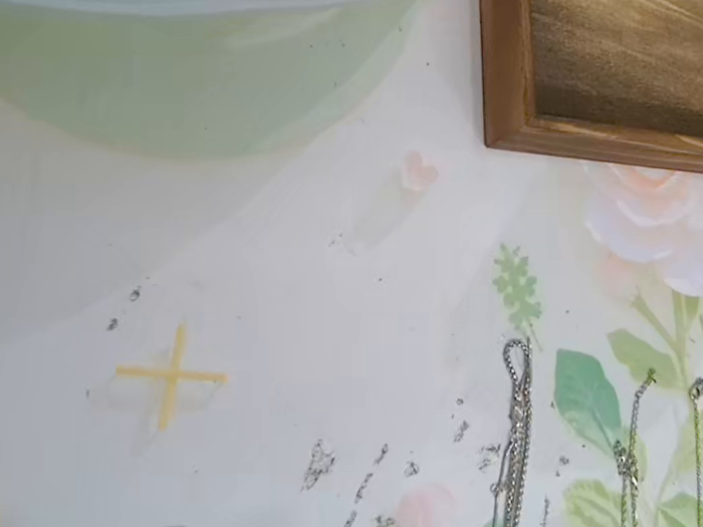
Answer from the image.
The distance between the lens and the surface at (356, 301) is 28 cm.
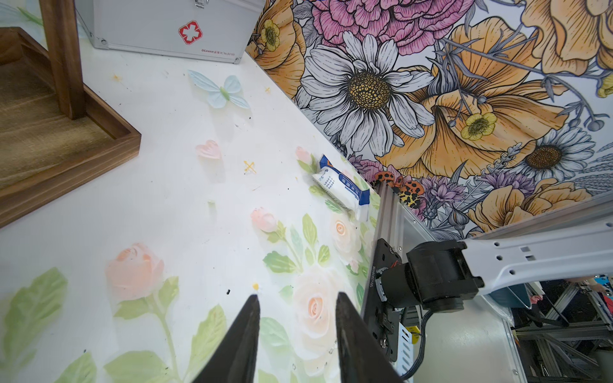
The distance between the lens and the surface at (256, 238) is 30 cm.
